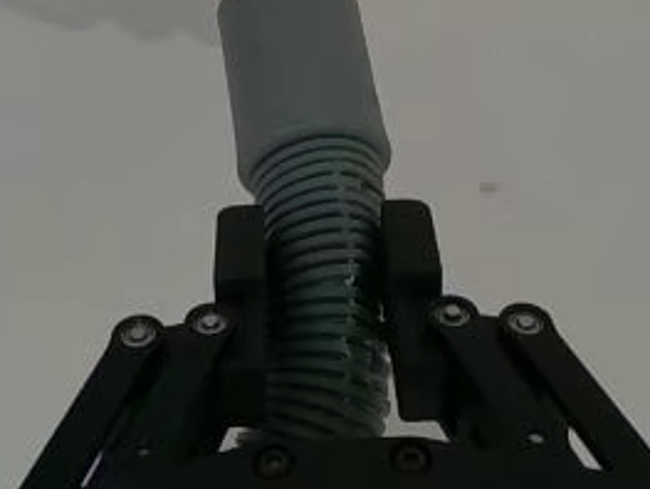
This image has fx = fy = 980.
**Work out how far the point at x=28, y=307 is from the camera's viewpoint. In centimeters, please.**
Around 27.7 cm.

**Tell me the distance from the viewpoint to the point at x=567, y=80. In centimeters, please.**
Estimated at 33.8 cm.

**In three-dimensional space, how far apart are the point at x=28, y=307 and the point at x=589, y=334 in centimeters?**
It comes to 16.0 cm.

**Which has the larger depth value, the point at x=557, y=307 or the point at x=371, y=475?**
That's the point at x=557, y=307.

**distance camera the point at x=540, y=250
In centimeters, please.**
29.8 cm from the camera.

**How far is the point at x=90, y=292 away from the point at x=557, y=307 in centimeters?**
roughly 13.5 cm

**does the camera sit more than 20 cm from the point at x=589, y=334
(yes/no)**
yes

